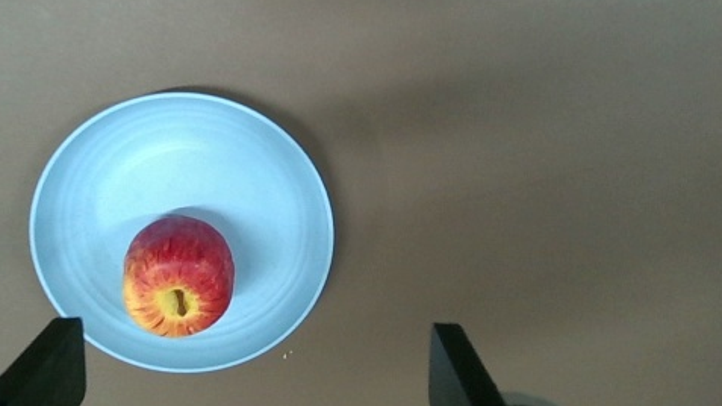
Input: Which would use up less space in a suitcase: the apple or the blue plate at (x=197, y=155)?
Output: the apple
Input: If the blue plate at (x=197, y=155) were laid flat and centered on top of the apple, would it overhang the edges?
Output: yes
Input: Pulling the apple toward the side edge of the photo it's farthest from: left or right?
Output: right
